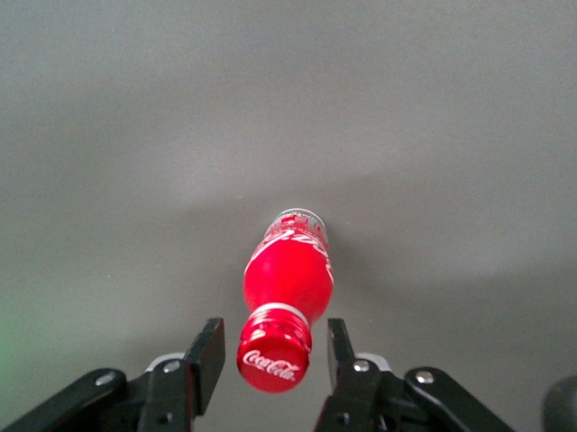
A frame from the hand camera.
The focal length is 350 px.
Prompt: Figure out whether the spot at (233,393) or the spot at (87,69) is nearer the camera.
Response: That would be the spot at (87,69).

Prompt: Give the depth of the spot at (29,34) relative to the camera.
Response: I'd estimate 29.1 centimeters.

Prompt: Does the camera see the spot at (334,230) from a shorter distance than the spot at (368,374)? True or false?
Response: false

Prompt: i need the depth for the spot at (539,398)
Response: Looks like 34.0 centimeters.

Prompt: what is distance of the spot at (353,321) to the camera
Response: 33.0 centimeters.

